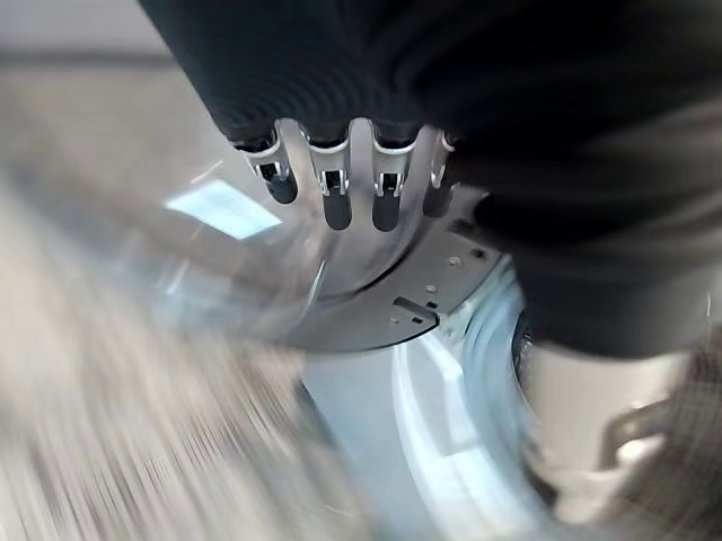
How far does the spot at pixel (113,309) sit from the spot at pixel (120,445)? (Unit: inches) ~7.6 inches
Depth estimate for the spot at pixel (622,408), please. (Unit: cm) 9.5 centimeters from the camera.
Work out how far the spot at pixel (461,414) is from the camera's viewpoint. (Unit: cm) 36.9 centimeters.
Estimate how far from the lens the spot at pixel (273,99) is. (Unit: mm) 68 millimeters.
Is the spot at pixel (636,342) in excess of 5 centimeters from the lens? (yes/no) Yes
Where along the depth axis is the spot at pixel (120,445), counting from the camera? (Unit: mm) Close to 436 millimeters.
